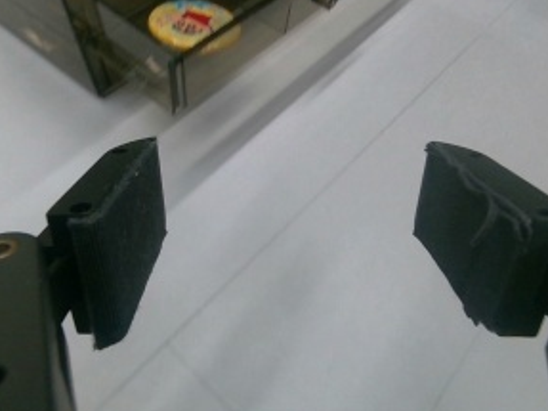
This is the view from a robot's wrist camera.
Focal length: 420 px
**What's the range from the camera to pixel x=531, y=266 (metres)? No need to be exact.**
0.08 metres from the camera.

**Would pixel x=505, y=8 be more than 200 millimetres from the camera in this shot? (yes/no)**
yes

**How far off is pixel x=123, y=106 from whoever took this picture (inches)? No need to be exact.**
That's 9 inches.

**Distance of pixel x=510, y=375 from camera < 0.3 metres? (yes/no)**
yes

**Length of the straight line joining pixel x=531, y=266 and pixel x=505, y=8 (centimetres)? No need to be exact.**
It's about 30 centimetres.

